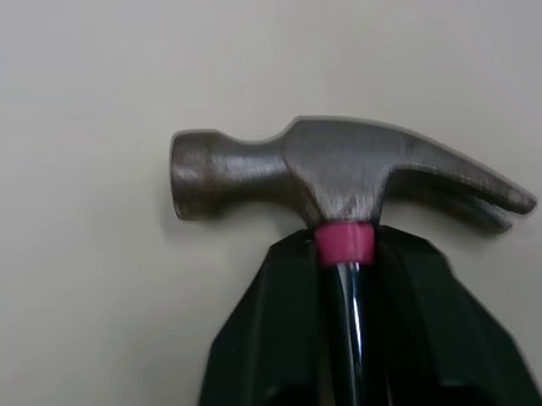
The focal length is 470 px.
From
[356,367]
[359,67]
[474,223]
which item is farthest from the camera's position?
[359,67]

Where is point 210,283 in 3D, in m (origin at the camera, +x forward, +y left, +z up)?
(0.104, 0.013, -0.018)

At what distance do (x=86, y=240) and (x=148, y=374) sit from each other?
36 millimetres

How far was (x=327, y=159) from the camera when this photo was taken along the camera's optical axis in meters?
0.096

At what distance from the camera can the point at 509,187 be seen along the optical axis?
9.5cm

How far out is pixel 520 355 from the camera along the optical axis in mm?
63

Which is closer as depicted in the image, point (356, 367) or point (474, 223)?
point (356, 367)

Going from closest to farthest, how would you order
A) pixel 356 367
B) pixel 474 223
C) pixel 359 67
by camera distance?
1. pixel 356 367
2. pixel 474 223
3. pixel 359 67

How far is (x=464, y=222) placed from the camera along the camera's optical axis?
10.5 centimetres

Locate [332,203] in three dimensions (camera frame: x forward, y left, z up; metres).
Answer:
(0.093, -0.012, 0.000)

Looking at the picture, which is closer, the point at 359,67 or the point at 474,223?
the point at 474,223

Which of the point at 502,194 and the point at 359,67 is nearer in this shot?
the point at 502,194

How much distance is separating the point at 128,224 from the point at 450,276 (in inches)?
2.90

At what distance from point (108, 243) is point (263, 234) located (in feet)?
0.117

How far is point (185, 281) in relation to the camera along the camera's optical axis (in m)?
0.105

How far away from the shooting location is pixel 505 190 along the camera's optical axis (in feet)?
0.312

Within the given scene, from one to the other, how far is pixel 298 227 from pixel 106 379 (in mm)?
50

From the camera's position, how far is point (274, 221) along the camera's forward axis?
0.355 ft

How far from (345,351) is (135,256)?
5.3 cm

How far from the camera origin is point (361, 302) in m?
0.085

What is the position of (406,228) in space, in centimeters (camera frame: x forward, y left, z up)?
(10.6, -3.2, -0.6)

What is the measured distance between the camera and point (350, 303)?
8.5 centimetres
